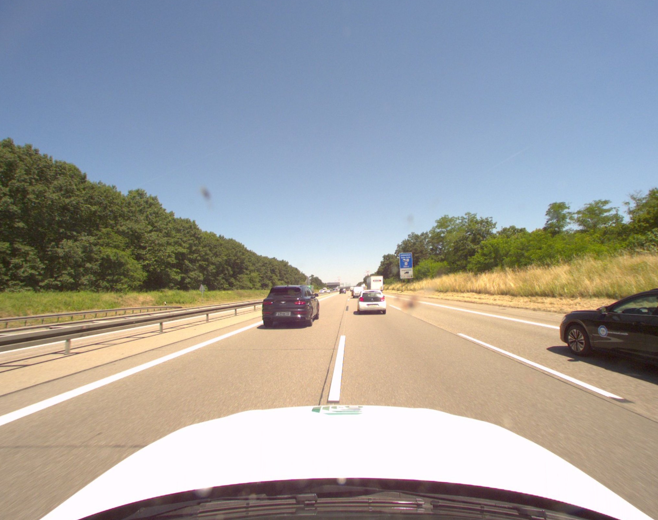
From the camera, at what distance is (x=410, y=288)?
6834 centimetres

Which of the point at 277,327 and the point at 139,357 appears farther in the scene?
the point at 277,327

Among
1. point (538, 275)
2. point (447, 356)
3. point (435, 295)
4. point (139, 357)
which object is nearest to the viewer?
point (447, 356)

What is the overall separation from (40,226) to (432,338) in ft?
162

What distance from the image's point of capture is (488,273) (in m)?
32.6

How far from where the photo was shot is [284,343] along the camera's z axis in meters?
8.77

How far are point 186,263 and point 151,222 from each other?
45.5ft

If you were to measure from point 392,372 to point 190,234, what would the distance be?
269 ft

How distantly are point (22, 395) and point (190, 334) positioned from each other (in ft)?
20.6

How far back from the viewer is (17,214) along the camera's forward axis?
37.7 meters

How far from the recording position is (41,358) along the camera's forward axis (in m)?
7.65

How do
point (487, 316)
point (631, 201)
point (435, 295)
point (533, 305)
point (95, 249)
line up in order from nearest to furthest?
point (487, 316) → point (533, 305) → point (631, 201) → point (435, 295) → point (95, 249)

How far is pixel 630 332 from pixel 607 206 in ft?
118

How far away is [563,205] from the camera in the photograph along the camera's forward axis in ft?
123

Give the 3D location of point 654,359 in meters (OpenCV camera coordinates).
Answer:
(5.21, 1.58, 4.86)

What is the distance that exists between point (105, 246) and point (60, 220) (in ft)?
30.5

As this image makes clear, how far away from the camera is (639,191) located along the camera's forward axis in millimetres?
27801

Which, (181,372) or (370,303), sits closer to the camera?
(181,372)

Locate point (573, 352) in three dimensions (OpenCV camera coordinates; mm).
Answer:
(5272, 1965, 6567)

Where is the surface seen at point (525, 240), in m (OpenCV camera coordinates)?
(18.84, -1.74, 30.17)

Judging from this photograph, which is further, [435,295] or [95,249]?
[95,249]

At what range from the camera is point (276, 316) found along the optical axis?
33.4ft

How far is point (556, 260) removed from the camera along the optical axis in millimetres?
26775
